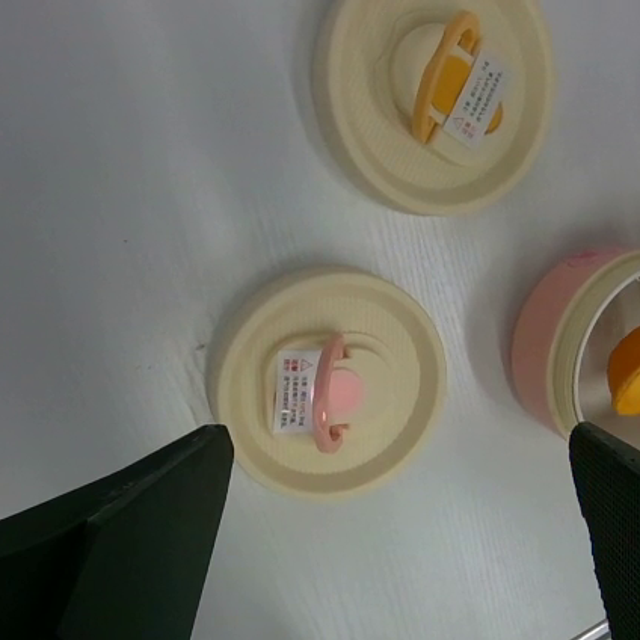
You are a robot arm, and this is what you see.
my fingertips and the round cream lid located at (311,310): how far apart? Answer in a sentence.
Measured at the fingertips, my distance to the round cream lid located at (311,310) is 5.4 inches.

